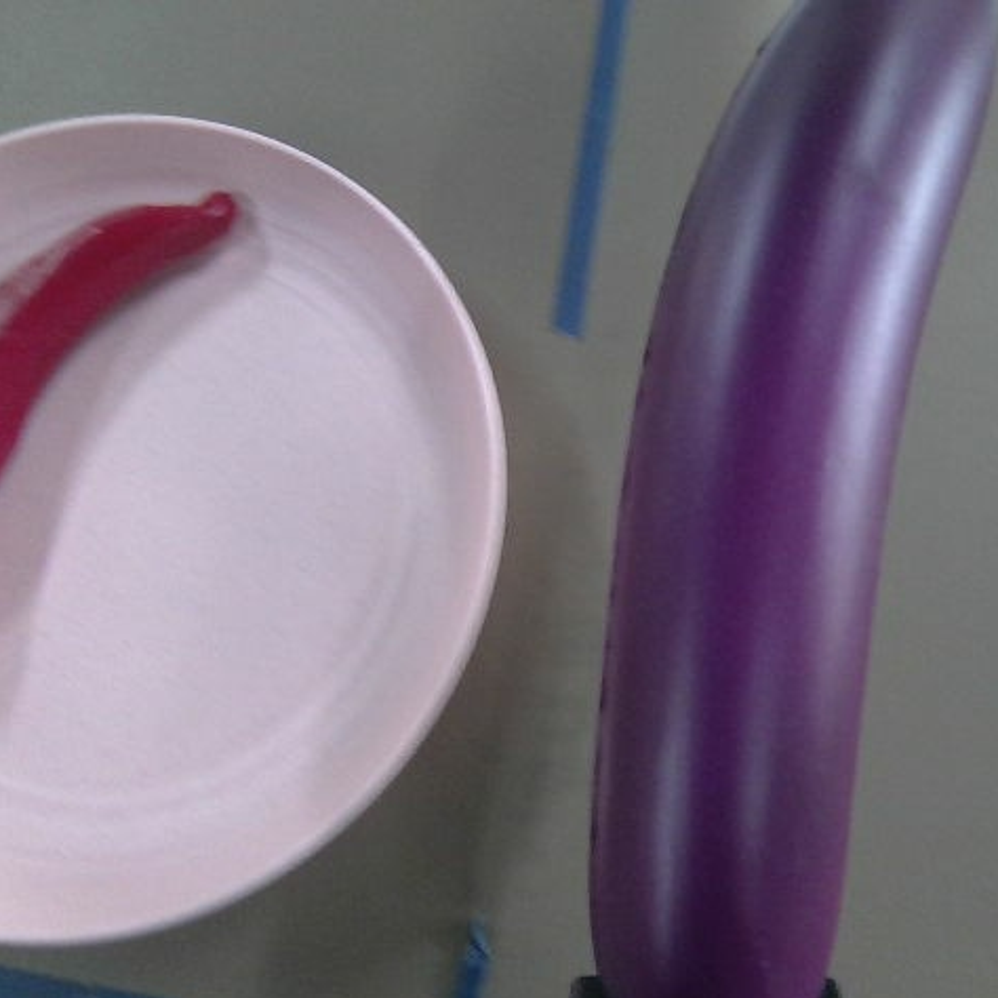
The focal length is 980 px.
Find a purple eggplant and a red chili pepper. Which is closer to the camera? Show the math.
Purple eggplant: at (784, 527), depth ≈ 9.9 cm
Red chili pepper: at (68, 316), depth ≈ 27.4 cm
Compare the depths: 9.9 < 27.4
Closer: purple eggplant
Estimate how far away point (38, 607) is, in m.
0.270
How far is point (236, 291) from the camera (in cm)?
29.0
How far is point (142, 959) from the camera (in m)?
0.254
